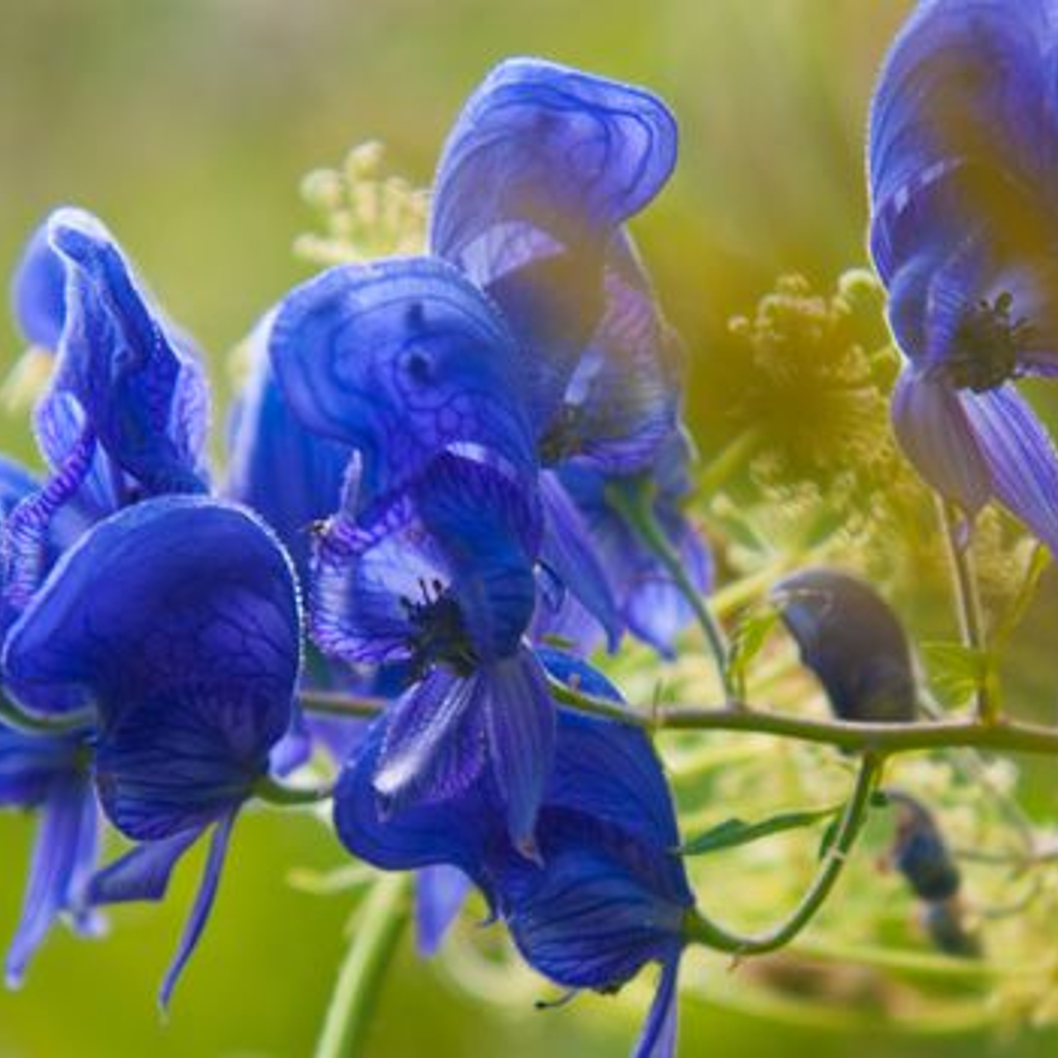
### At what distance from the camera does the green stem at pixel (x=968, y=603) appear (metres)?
That's 0.260 metres.

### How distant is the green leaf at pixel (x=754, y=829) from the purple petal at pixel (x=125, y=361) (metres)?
They're about 0.061 metres apart.

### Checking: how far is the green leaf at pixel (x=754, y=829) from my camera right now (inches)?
9.8 inches or so.

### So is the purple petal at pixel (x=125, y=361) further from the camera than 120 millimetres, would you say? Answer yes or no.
Yes.

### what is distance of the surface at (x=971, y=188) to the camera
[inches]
About 10.3 inches.

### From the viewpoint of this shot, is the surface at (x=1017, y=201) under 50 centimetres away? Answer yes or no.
Yes.

